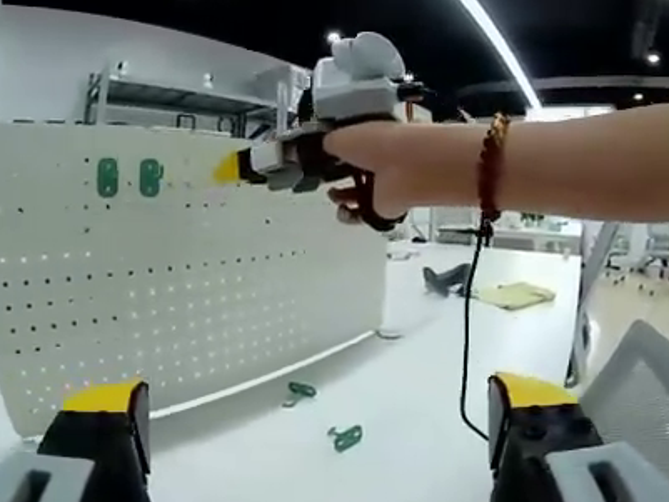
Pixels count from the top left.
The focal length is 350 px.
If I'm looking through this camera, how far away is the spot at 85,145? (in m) 0.297 m
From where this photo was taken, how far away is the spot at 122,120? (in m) 2.275 m
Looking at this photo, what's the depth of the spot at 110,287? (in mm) 342 mm
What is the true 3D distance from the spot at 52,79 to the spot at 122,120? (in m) 0.711 m
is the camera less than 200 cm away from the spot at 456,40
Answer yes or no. no
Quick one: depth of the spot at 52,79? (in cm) 175.8 cm
